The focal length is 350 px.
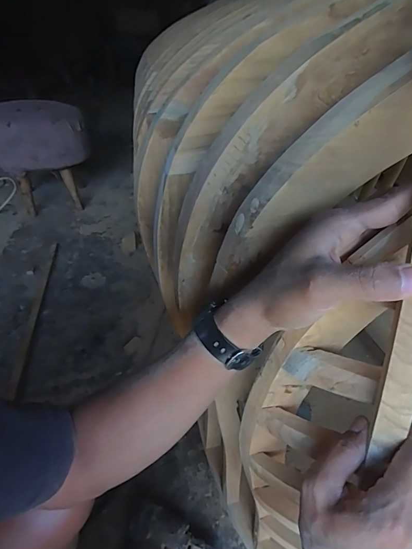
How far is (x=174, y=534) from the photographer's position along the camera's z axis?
2.071 ft

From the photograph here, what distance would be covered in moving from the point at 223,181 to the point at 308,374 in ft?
0.68

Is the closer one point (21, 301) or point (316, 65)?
point (316, 65)

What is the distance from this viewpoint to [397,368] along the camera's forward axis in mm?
221

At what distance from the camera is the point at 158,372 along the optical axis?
31.3cm

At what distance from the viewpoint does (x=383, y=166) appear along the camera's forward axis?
295 mm

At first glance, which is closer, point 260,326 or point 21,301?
point 260,326

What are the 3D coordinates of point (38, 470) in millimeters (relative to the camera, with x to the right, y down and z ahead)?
(-134, 158, 291)

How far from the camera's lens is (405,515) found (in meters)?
0.20

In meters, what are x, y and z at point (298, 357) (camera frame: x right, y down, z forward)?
(0.078, 0.069, 0.286)

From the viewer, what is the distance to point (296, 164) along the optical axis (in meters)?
0.29

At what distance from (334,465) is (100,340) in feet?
3.02

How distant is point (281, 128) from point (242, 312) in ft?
0.63

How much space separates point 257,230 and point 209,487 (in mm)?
649

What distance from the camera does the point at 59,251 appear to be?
1.42 m

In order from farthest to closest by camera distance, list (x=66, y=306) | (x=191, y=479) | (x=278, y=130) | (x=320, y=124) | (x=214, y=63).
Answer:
(x=66, y=306) → (x=191, y=479) → (x=214, y=63) → (x=278, y=130) → (x=320, y=124)

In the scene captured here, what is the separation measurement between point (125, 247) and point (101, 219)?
285 mm

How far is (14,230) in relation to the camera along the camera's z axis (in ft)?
5.17

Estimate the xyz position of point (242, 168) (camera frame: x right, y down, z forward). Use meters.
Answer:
(0.039, -0.109, 0.356)

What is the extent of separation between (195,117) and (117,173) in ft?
5.14

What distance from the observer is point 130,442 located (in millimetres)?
319

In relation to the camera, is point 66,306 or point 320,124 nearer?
point 320,124

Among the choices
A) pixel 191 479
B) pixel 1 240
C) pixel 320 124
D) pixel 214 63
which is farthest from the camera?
pixel 1 240
